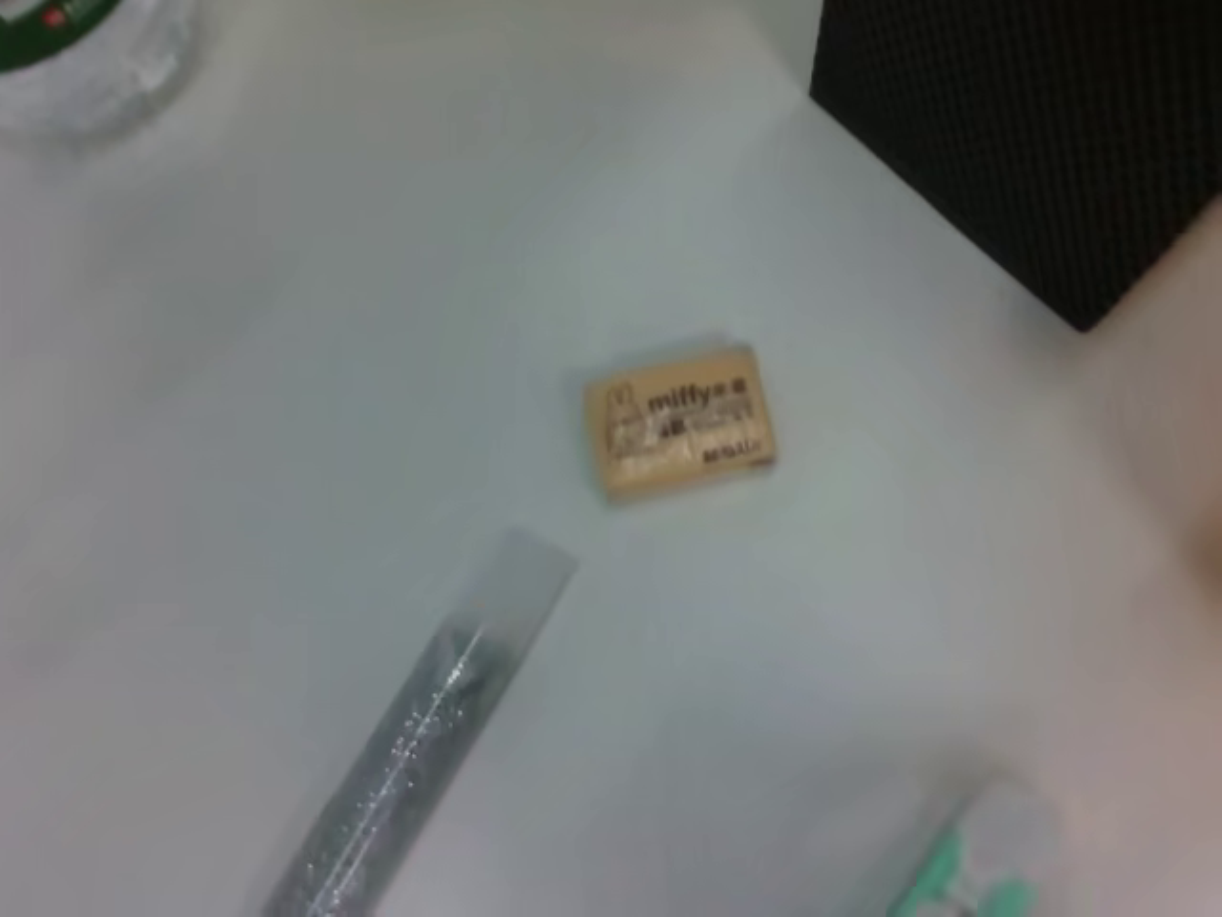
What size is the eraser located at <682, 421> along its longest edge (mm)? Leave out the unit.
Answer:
31
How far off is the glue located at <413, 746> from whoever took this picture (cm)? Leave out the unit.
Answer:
19.8
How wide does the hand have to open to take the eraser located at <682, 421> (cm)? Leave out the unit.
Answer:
2.2
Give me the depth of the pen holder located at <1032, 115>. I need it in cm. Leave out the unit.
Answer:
17.6
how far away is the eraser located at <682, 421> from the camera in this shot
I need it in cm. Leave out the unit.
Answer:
19.8
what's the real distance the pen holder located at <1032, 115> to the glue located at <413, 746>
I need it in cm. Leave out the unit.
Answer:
14.2
